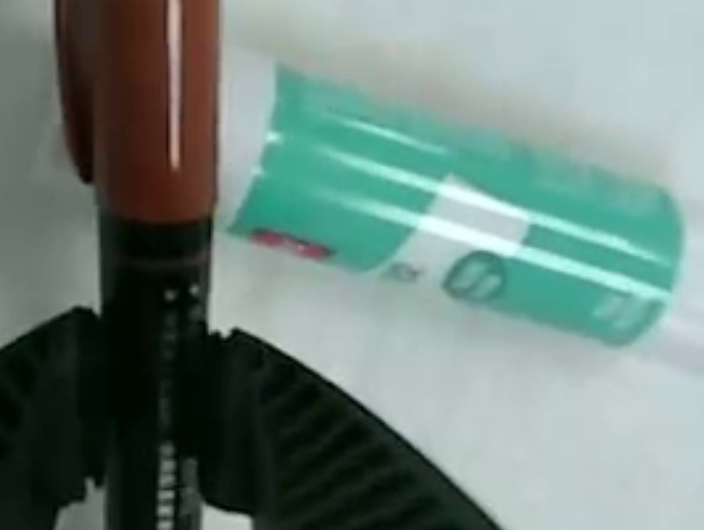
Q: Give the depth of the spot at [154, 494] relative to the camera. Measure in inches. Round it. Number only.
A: 5
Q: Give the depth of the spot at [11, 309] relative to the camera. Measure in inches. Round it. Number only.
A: 6
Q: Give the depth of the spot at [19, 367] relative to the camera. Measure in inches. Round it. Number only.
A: 5
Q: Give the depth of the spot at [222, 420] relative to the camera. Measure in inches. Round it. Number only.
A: 5
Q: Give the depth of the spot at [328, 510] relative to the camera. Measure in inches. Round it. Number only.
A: 4
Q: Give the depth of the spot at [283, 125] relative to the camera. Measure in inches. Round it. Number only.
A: 6
